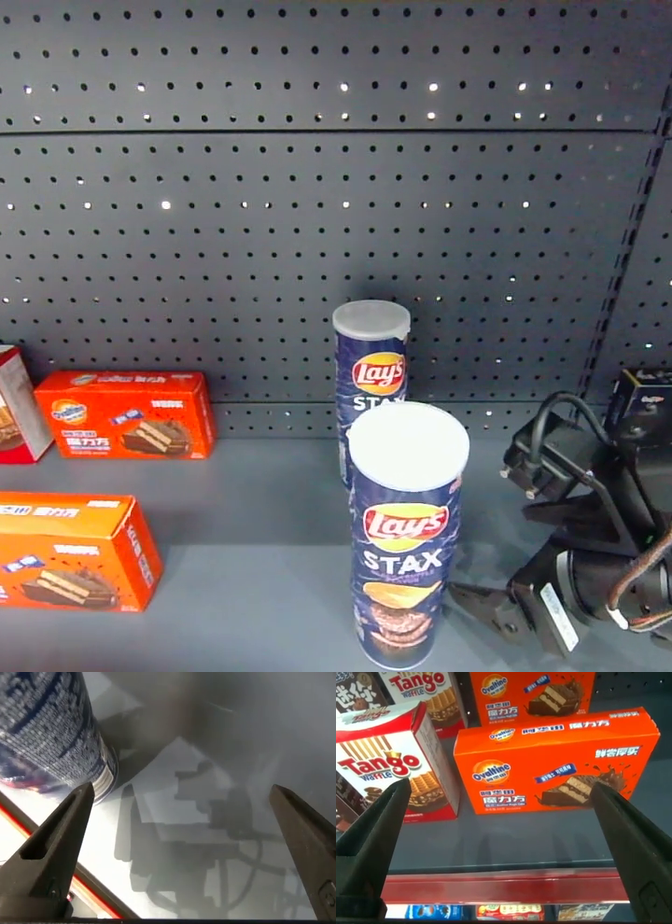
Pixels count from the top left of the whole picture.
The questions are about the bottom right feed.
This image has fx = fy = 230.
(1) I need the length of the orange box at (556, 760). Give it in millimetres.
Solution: About 171 mm.
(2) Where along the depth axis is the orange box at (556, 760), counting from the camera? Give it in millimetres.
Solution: Maybe 208 mm.
